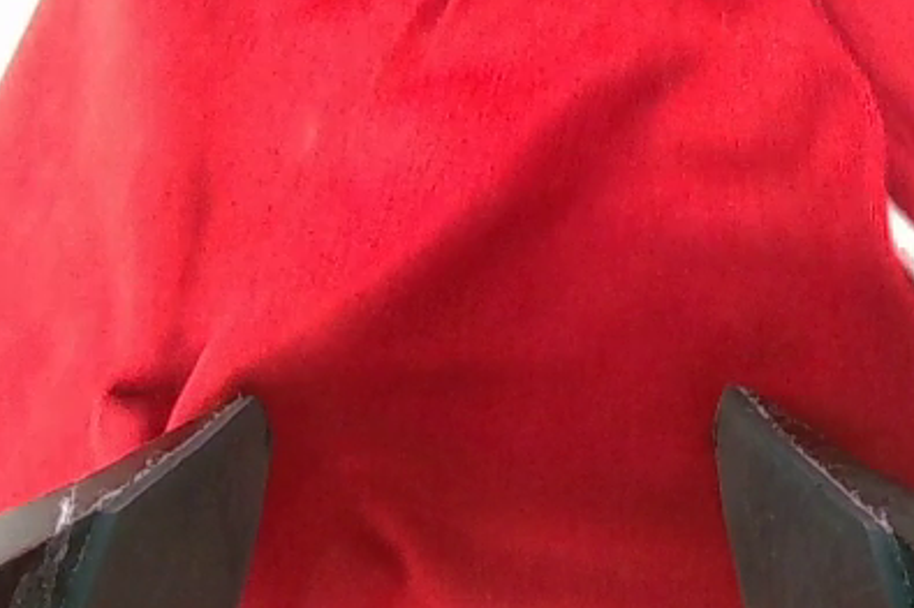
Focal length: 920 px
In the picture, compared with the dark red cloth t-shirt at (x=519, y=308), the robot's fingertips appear lower.
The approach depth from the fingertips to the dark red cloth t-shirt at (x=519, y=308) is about 0.009 m.
